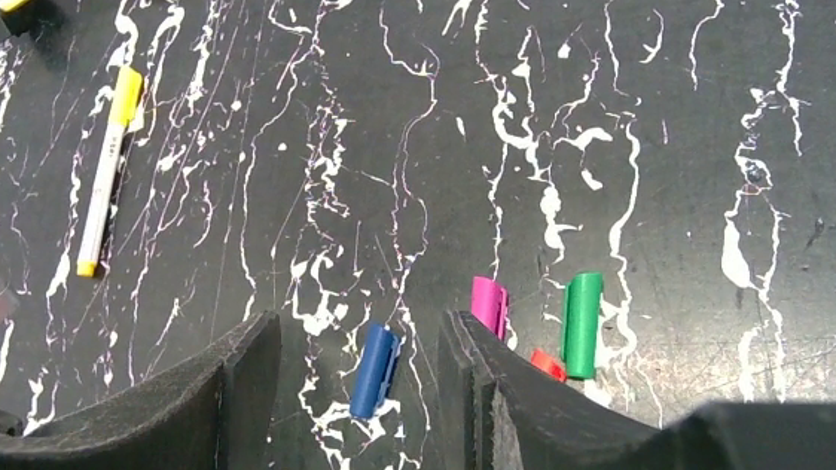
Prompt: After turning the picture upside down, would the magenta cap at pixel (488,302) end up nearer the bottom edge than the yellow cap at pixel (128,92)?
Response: no

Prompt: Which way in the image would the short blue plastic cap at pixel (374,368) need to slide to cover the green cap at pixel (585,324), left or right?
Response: right

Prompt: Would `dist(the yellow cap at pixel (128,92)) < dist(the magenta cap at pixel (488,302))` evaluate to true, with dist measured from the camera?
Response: no

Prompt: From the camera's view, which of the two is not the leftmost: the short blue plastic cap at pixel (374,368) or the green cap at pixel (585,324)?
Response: the green cap

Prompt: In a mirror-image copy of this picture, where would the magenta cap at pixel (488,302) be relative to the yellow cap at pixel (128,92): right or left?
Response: left

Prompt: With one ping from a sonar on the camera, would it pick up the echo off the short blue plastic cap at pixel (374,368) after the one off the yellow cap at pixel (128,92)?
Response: no

